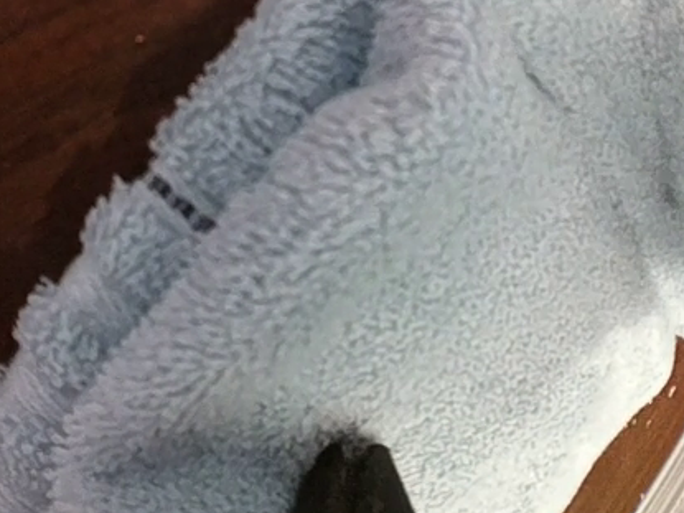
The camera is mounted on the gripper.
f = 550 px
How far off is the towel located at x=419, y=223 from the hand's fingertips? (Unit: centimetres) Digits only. 5.2
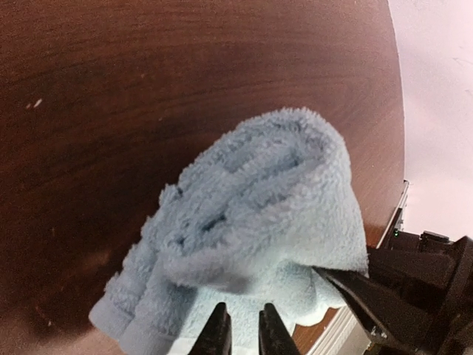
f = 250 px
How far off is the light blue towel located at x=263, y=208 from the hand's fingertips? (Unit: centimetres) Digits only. 5.0
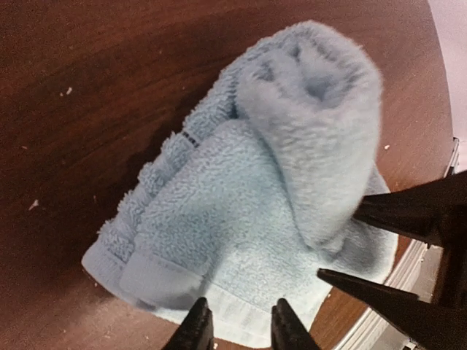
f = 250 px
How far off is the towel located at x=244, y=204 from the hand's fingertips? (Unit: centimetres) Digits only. 4.5
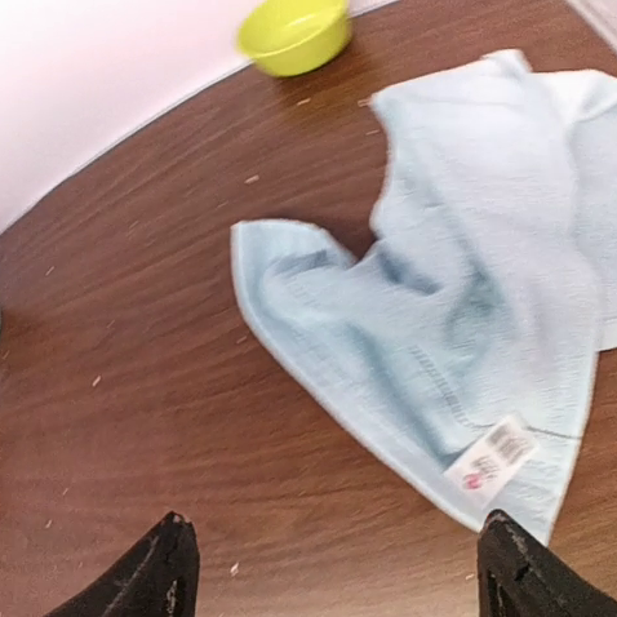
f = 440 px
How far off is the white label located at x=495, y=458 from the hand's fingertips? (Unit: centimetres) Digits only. 15.0
